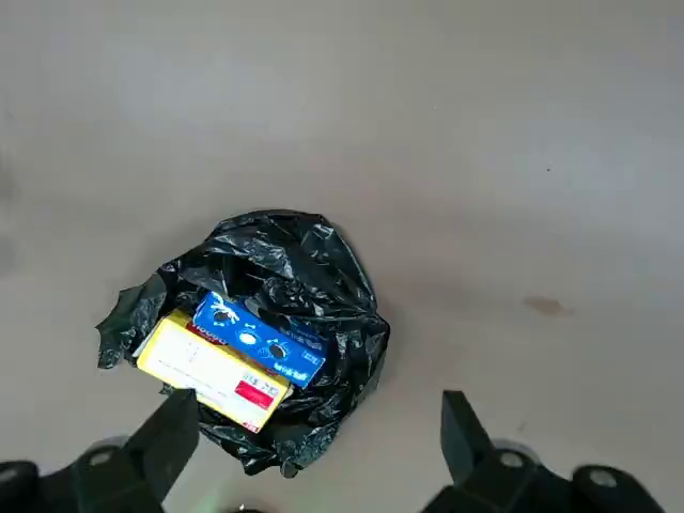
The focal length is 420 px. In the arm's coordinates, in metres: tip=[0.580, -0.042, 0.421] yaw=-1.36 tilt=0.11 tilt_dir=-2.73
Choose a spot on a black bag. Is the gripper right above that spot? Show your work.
Black bag: at (322, 268)
Spot straight below the gripper: (335, 231)
Error right in the picture ≈ -0.016 m
Error up in the picture ≈ -0.036 m
Picture right, in the arm's axes = (cos(yaw), sin(yaw)) = (cos(-1.36), sin(-1.36)) = (0.209, -0.978)
Picture up, in the arm's axes = (-sin(yaw), cos(yaw)) = (0.978, 0.209)
Move = error right · picture right + error up · picture up = -0.016 · (0.209, -0.978) + (-0.036) · (0.978, 0.209) = (-0.039, 0.008) m
New position = tip + move = (0.580, -0.042) + (-0.039, 0.008) = (0.541, -0.034) m
Length of the move = √((-0.039)² + 0.008²) = 0.040 m
Lined up (within 0.02 m)? 0.040 ≥ 0.02, so no
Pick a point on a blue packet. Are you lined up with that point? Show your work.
Blue packet: at (262, 337)
Spot straight below the gripper: (335, 231)
Error right in the picture ≈ -0.099 m
Error up in the picture ≈ -0.135 m
Picture right, in the arm's axes = (cos(yaw), sin(yaw)) = (cos(-1.36), sin(-1.36)) = (0.209, -0.978)
Picture up, in the arm's axes = (-sin(yaw), cos(yaw)) = (0.978, 0.209)
Move = error right · picture right + error up · picture up = -0.099 · (0.209, -0.978) + (-0.135) · (0.978, 0.209) = (-0.153, 0.069) m
New position = tip + move = (0.580, -0.042) + (-0.153, 0.069) = (0.427, 0.027) m
Length of the move = √((-0.153)² + 0.069²) = 0.168 m
Lined up (within 0.02 m)? 0.168 ≥ 0.02, so no
